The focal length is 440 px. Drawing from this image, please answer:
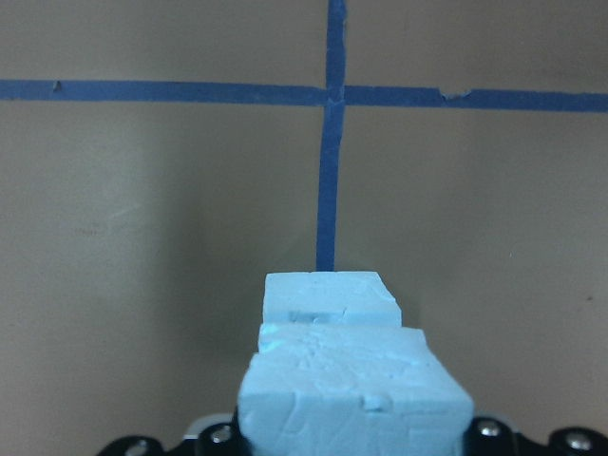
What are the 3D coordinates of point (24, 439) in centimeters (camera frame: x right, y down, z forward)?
(-16.6, 12.3, 25.7)

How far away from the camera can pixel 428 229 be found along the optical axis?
0.240m

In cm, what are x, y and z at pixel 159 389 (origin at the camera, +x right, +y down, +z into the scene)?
(-8.5, 9.2, 25.4)

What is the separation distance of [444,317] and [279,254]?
10.1 centimetres

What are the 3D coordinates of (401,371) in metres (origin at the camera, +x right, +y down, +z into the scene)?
(0.027, 0.040, 0.123)

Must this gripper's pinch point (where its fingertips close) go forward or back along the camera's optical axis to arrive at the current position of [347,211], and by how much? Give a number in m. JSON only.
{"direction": "forward", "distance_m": 0.077}

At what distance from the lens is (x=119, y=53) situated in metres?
0.217

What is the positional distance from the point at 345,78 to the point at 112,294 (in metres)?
0.169

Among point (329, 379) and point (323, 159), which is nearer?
point (329, 379)

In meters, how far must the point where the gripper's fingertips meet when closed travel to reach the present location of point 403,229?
0.106

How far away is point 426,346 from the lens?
0.138 m

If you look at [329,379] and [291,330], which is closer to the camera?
[329,379]

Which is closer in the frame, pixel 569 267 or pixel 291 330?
pixel 291 330

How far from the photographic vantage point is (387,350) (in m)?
0.137

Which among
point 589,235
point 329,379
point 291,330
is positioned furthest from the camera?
point 589,235

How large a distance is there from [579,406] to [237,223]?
23.2cm

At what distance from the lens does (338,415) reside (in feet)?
0.362

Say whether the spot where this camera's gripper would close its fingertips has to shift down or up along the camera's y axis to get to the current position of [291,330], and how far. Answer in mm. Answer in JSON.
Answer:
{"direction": "up", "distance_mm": 23}

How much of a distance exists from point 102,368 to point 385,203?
184 mm

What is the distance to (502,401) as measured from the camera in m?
0.263

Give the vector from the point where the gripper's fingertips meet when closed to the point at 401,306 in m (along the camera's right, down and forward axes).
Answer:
(0.041, -0.014, 0.089)

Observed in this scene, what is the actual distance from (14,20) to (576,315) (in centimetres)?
33.7

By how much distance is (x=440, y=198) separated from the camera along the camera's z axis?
0.237 m

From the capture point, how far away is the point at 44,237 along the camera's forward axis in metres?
0.234

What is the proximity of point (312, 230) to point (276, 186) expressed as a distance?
0.030 m

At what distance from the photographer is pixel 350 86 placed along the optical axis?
0.224 m

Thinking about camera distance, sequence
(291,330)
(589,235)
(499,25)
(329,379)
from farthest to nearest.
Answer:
(589,235) → (499,25) → (291,330) → (329,379)
